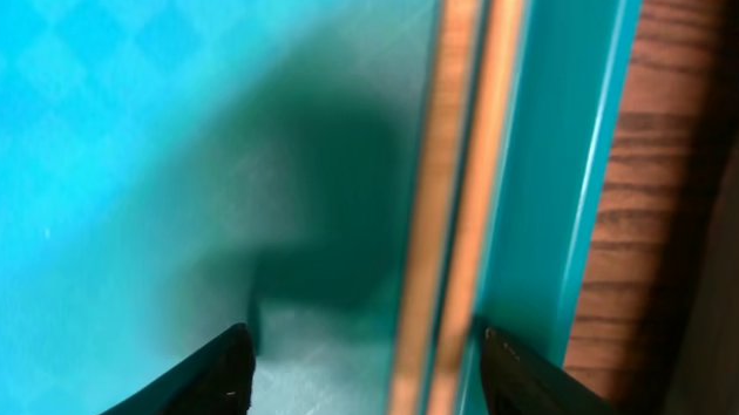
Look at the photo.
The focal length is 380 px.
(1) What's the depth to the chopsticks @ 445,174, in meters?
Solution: It's about 0.094 meters away.
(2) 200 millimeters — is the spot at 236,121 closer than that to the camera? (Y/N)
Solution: Y.
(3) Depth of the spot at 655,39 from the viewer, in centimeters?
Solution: 9.1 centimeters from the camera.
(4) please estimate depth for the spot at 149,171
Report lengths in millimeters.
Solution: Roughly 93 millimeters.
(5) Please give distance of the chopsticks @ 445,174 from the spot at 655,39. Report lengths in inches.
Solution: It's about 2.4 inches.
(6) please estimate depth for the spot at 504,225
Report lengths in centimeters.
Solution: Roughly 9.5 centimeters.
